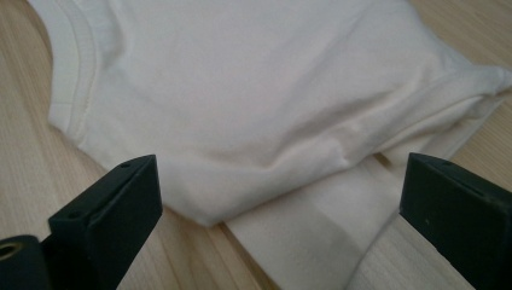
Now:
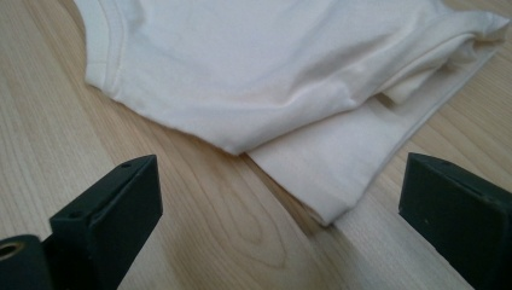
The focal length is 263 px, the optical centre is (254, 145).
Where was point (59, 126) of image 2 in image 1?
[11, 177]
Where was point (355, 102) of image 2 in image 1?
[349, 162]
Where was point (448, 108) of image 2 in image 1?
hidden
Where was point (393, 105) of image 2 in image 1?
[390, 165]
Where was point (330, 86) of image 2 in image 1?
[321, 145]
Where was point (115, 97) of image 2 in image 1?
[79, 145]
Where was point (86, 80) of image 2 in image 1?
[49, 121]
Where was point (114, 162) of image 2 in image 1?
hidden
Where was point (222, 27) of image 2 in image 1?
[209, 62]
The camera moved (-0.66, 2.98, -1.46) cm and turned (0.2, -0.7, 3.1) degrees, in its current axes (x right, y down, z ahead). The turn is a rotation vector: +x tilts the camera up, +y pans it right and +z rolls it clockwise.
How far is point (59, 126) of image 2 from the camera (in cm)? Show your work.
In image 1: (11, 177)
Lens distortion: small
With the camera's turn undone = (11, 177) rotated by (-0.2, 0.7, -3.1) degrees = (19, 190)
Parallax in y = 190 - 126 = 64 px
Pixels from centre = 190 - 145 = 45 px
Depth = (focal length * move down - pixels from centre * move ahead) / parallax = (263 * 2.98 - 45 * (-1.46)) / 64 = (783.74 - (-65.7)) / 64 = 849.44 / 64 = 13.3 cm
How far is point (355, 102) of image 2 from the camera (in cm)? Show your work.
In image 1: (349, 162)
Lens distortion: small
With the camera's turn undone = (349, 162) rotated by (-0.2, 0.7, -3.1) degrees = (353, 158)
Parallax in y = 158 - 102 = 56 px
Pixels from centre = 158 - 145 = 13 px
Depth = (focal length * move down - pixels from centre * move ahead) / parallax = (263 * 2.98 - 13 * (-1.46)) / 56 = (783.74 - (-18.98)) / 56 = 802.72 / 56 = 14.3 cm
